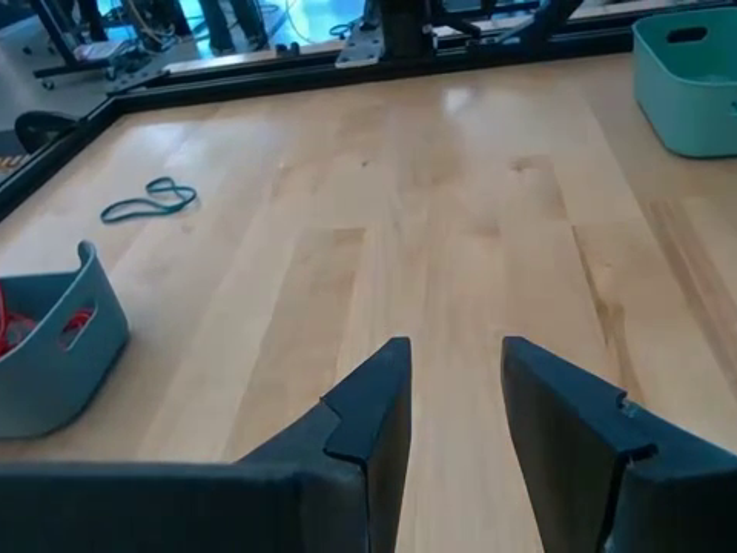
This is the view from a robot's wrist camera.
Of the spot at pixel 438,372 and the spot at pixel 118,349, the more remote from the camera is the spot at pixel 118,349.
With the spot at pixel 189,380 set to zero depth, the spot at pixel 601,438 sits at -22.1 cm.
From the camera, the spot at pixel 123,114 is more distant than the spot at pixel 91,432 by 37.7 cm.
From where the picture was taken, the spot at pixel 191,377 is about 28.4 cm away.
